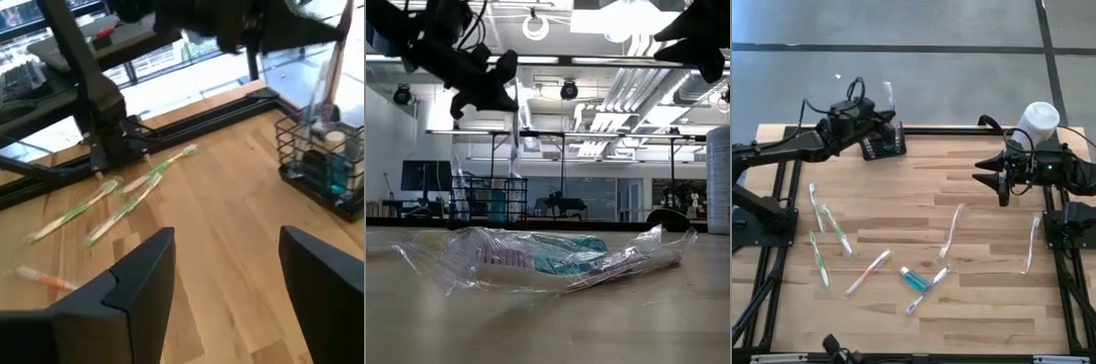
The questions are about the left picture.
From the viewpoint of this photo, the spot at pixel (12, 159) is 669 mm away.
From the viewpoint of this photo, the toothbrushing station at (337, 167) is 429 mm away.
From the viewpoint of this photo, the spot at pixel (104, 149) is 722 mm away.
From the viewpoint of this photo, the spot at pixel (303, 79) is 2831 mm away.
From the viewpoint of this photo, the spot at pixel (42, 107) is 982 mm away.
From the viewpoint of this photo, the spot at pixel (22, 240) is 607 mm away.
